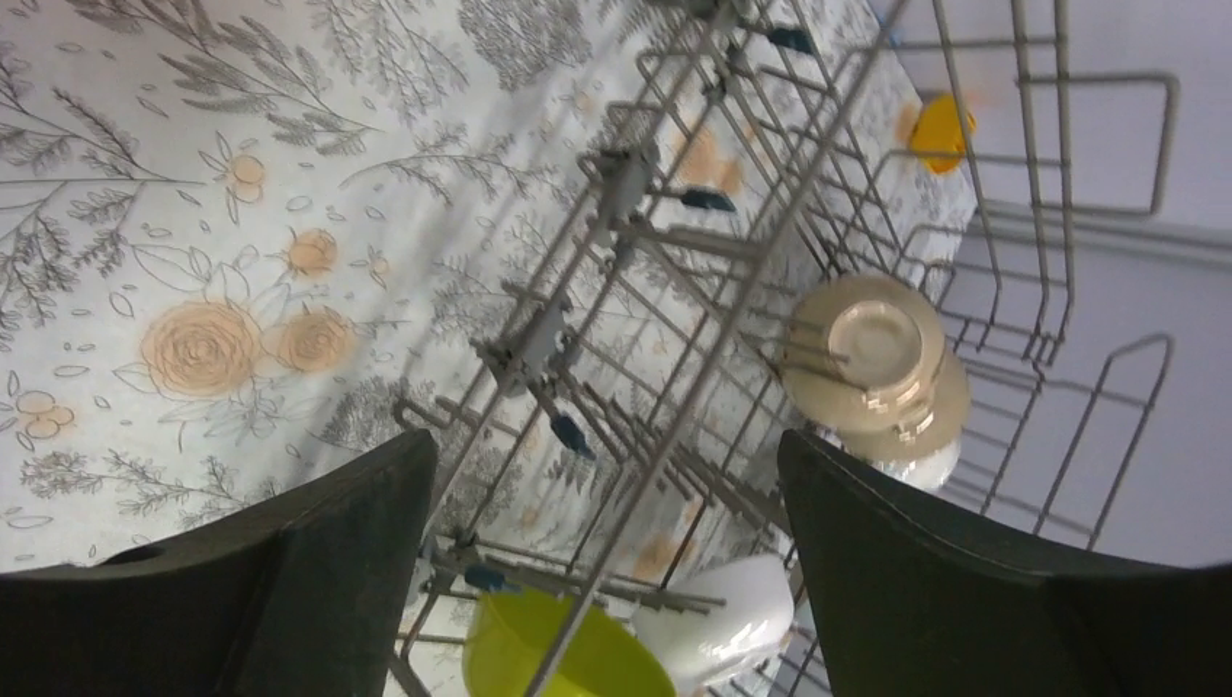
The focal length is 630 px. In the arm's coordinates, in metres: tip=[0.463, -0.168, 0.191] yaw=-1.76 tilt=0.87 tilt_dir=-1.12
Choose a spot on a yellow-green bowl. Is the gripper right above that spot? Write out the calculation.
Yellow-green bowl: pixel (609, 667)
Spot straight below the gripper: (328, 282)
Gap right in the image ≈ 0.073 m
Gap up in the image ≈ -0.201 m
Image right, in the arm's axes = (cos(yaw), sin(yaw)) = (cos(-1.76), sin(-1.76)) = (-0.188, -0.982)
Image up, in the arm's axes = (-sin(yaw), cos(yaw)) = (0.982, -0.188)
Move = gap right × image right + gap up × image up = 0.073 × (-0.188, -0.982) + (-0.201) × (0.982, -0.188) = (-0.211, -0.034) m
New position = tip + move = (0.463, -0.168) + (-0.211, -0.034) = (0.252, -0.202) m
Length of the move = √((-0.211)² + (-0.034)²) = 0.214 m
Lined up (within 0.02 m)? 0.214 ≥ 0.02, so no
